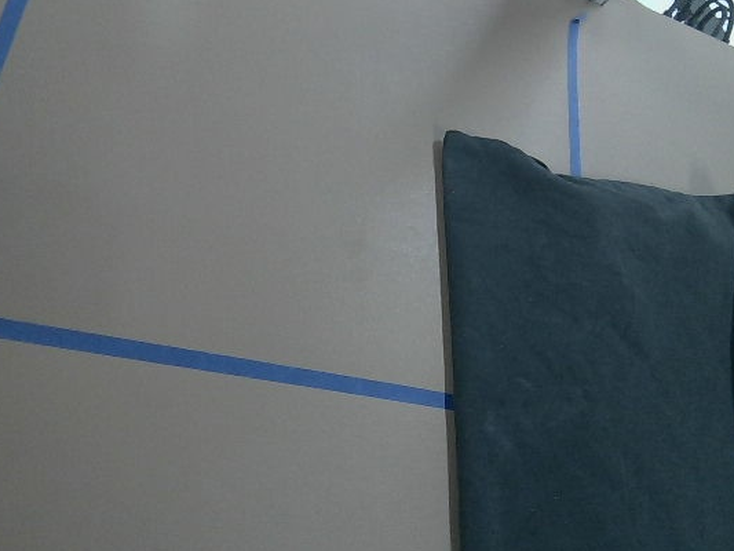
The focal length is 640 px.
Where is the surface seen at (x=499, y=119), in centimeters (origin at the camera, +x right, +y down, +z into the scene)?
(10.1, -11.9, 48.4)

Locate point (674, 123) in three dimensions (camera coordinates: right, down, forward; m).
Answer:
(0.274, -0.136, 0.564)

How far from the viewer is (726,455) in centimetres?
46.8

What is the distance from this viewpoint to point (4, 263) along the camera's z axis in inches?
12.92

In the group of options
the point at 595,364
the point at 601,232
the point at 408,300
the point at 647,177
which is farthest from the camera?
the point at 647,177

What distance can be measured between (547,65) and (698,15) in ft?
1.049

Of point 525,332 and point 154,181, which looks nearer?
point 154,181

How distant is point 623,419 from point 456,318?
142 millimetres

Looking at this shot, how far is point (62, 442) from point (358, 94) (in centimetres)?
28.1

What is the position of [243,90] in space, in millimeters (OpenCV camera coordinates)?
(-79, -119, 410)

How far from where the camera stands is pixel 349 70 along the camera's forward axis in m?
0.445

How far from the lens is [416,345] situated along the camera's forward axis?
0.401 metres

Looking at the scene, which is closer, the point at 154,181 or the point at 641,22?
the point at 154,181

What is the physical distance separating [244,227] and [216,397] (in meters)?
0.100

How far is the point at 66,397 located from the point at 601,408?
33.2 centimetres

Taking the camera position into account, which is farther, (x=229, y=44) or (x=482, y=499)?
(x=229, y=44)

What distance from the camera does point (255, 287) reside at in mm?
373

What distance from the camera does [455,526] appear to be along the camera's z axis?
0.375m

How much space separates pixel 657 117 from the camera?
0.556 metres

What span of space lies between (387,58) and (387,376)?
0.758ft

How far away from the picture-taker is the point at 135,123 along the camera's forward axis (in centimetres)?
37.7

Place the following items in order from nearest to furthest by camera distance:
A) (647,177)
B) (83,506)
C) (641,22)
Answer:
(83,506) < (647,177) < (641,22)

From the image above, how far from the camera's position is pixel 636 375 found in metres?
0.460
